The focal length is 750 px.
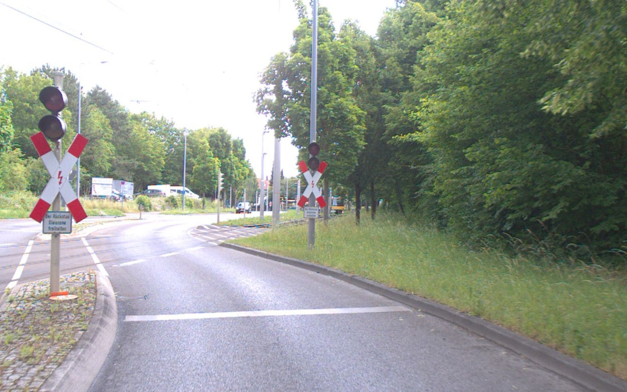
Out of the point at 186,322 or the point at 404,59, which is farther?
the point at 404,59

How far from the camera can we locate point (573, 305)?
930 centimetres

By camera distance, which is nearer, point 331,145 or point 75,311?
point 75,311

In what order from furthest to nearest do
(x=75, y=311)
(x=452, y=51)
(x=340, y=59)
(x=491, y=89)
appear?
(x=340, y=59), (x=452, y=51), (x=491, y=89), (x=75, y=311)

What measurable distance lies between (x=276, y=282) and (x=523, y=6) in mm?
7672

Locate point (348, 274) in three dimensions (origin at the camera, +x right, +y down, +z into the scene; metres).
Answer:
(0.69, 1.48, 14.87)

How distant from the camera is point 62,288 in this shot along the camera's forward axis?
36.4 ft

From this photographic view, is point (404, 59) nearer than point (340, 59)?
No

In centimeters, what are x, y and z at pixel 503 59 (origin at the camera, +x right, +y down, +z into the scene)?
(364, -250, 1454)

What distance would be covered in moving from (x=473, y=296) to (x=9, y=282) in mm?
8904

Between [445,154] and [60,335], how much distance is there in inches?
741

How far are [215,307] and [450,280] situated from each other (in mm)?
3697

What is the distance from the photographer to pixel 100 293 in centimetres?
1119

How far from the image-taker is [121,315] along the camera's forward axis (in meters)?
10.3

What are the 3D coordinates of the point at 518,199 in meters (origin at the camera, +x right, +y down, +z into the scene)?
(4.69, 0.07, 17.35)

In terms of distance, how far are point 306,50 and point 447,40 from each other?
1099 cm

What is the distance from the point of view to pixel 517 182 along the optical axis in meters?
15.9

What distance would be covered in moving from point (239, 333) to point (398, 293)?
3.91m

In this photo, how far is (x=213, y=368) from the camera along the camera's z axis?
274 inches

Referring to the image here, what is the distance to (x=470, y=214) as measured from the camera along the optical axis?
22.5m

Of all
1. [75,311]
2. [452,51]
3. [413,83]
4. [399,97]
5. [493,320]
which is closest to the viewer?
[493,320]

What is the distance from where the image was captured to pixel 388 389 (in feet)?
20.4

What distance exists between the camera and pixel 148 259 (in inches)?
785
